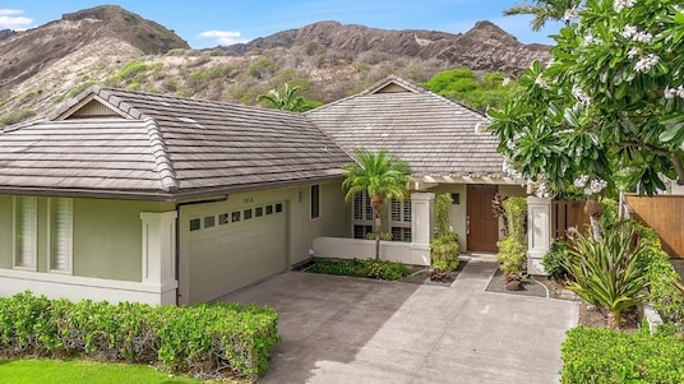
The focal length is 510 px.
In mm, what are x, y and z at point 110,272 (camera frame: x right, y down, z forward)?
(-4789, 1662, 10529)

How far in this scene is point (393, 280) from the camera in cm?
1499

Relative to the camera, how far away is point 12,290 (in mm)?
11387

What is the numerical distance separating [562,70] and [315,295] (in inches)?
355

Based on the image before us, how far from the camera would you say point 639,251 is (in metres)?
11.5

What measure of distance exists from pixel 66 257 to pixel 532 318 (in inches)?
404

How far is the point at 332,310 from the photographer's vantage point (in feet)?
39.3

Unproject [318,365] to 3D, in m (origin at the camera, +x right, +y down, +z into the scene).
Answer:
(-0.41, 2.98, 8.80)

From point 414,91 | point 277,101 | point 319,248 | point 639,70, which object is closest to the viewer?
point 639,70

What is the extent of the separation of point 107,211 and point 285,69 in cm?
6180

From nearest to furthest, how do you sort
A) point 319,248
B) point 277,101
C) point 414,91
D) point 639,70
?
point 639,70
point 319,248
point 414,91
point 277,101

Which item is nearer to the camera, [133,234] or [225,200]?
[133,234]

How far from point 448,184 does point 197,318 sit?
38.5ft

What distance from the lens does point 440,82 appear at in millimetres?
57560

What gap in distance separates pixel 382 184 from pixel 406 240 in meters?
3.43

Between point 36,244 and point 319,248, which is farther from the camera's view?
point 319,248

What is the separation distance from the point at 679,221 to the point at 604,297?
8.93 m

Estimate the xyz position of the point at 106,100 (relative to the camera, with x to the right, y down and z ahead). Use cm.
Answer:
(-621, -242, 1345)

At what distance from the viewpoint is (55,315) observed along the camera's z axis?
8.97 meters

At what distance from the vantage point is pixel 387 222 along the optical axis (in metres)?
18.5

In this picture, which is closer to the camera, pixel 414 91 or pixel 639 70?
pixel 639 70

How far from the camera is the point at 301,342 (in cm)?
991

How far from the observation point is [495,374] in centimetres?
842
